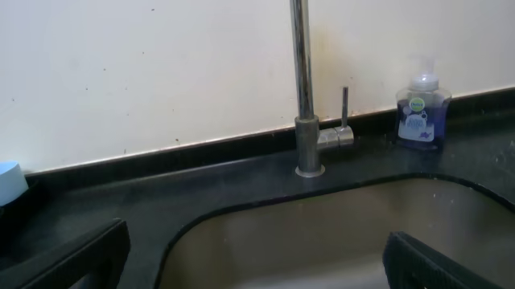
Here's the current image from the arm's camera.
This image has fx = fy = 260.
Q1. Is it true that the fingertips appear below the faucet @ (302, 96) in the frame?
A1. yes

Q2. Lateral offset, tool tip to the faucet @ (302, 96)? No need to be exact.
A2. right by 6 cm

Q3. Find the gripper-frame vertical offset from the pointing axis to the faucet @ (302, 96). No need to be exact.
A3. down by 5 cm

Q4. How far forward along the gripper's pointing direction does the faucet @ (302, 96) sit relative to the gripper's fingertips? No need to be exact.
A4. 33 cm

